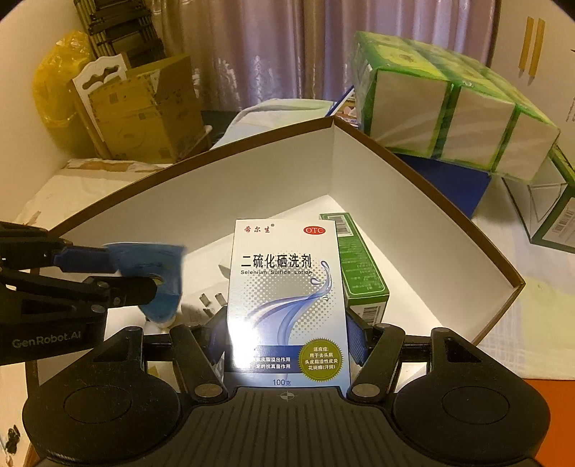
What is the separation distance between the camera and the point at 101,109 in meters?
0.802

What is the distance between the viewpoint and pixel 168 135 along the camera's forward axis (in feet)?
2.874

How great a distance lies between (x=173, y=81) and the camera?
788mm

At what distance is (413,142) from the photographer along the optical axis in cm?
24.6

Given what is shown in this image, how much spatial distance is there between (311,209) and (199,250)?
5.72 inches

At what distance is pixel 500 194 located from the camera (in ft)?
1.134

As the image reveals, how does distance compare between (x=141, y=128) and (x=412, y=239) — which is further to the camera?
(x=141, y=128)

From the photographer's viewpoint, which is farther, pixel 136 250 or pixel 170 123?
pixel 170 123

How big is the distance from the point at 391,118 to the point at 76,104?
49.77 inches

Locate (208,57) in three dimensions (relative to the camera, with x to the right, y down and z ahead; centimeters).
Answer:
(-45.0, -110.4, 121.2)

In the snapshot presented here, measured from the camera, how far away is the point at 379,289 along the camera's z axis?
6.77 inches

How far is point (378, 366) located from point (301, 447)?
1.43 inches

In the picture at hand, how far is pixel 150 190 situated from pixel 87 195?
3.062 ft

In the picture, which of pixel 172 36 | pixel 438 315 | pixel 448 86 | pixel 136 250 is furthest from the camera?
pixel 172 36

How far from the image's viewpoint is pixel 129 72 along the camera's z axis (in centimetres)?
89.7

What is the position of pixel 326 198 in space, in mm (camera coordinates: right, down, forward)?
(51, -65, 344)

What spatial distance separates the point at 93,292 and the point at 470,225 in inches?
9.57

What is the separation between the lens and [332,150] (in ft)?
0.956

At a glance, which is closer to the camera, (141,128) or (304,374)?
(304,374)

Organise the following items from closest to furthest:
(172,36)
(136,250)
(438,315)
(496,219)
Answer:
(136,250), (438,315), (496,219), (172,36)

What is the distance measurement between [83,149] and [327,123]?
1.374 m

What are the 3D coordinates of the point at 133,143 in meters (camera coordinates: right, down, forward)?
(-0.631, -0.435, 0.911)

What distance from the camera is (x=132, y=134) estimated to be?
87.7cm
